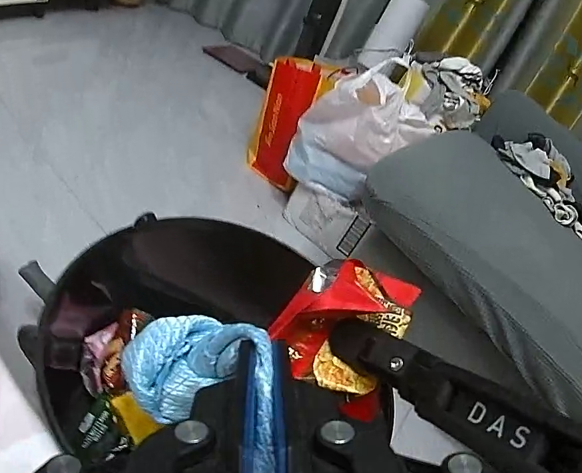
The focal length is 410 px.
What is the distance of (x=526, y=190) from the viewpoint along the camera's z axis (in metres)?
0.927

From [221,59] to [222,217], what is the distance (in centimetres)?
112.1

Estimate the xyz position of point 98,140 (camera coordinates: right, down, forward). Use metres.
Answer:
(-0.516, -0.266, 1.002)

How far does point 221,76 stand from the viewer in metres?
1.652

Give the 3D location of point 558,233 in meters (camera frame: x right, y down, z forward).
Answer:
(0.642, -0.012, 0.829)

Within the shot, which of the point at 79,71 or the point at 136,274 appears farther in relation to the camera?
the point at 79,71

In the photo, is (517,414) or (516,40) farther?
(516,40)

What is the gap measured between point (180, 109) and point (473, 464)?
138.7cm

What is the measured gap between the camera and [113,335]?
260mm

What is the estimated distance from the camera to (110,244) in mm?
239

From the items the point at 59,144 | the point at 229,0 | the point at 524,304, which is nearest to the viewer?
the point at 524,304

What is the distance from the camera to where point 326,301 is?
16.3 cm

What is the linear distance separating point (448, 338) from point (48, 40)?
1709 mm

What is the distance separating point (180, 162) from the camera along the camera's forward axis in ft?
3.561

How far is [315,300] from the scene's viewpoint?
0.540 feet

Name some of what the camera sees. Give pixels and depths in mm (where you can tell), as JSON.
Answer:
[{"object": "crumpled light blue cloth", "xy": [177, 358]}, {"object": "grey sofa", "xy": [490, 248], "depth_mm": 596}, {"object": "round black trash bin", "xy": [210, 238], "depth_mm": 299}]

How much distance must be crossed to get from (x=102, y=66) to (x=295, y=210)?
3.065ft

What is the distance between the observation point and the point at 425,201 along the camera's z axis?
623 mm
